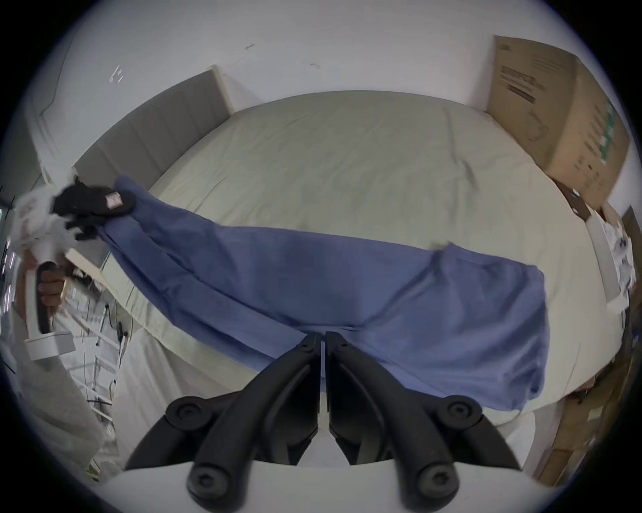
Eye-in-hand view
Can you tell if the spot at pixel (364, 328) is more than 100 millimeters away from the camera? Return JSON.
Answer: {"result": true}
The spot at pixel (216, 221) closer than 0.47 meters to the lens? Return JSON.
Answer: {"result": true}
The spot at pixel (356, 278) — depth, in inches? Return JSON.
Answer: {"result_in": 7.8}
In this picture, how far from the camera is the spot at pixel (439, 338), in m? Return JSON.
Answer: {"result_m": 0.152}
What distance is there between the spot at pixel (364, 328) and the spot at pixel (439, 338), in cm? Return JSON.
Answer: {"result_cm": 7.8}
